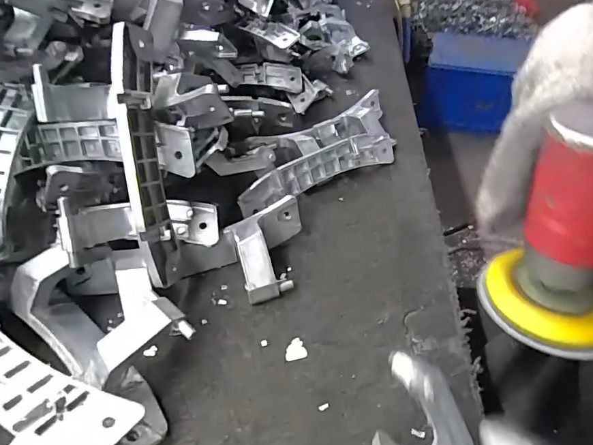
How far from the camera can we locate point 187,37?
30.3 centimetres

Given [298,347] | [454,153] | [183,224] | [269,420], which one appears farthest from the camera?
[454,153]

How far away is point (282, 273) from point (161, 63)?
0.172 metres

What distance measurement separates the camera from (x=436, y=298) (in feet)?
0.923

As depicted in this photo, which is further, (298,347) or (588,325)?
(298,347)

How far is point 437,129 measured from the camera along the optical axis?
1.834 metres

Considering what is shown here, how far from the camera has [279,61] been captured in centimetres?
44.8

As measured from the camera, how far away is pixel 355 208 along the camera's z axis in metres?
0.348

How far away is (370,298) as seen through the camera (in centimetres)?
28.4

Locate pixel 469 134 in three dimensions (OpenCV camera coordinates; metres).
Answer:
(0.781, -0.395, 1.824)

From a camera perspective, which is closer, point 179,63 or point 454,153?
point 179,63

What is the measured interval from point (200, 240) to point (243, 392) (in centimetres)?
10.0

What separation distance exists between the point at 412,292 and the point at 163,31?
245 millimetres

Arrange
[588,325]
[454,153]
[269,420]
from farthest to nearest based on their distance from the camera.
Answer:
[454,153]
[269,420]
[588,325]

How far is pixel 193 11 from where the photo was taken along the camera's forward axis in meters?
0.319

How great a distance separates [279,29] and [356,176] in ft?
0.588

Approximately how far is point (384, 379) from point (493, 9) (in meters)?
2.602

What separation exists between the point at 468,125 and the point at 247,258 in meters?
1.797

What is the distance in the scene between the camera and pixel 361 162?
1.215 feet

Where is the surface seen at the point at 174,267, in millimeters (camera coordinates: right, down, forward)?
(-76, 28, 278)

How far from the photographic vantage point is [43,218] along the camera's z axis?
0.956ft

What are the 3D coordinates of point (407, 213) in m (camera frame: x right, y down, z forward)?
(0.091, -0.007, 0.340)

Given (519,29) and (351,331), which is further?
(519,29)
